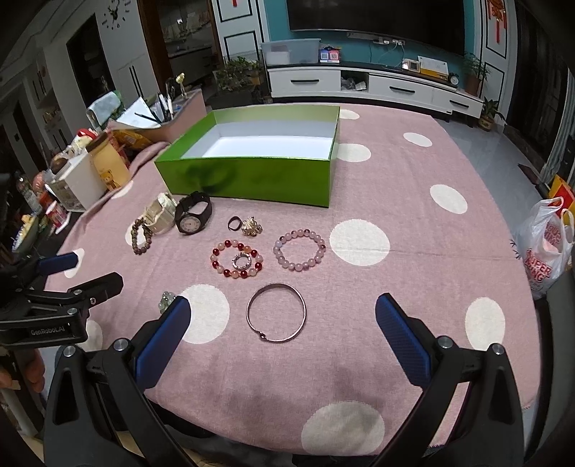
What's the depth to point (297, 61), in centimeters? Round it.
About 142 cm.
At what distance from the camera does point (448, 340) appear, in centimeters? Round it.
Close to 6 cm.
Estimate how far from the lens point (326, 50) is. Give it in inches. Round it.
I'd say 53 in.
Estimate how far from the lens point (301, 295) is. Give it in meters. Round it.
0.22 m, roughly.
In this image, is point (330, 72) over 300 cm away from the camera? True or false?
false
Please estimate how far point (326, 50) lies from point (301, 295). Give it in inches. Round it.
Roughly 78 in in a straight line.
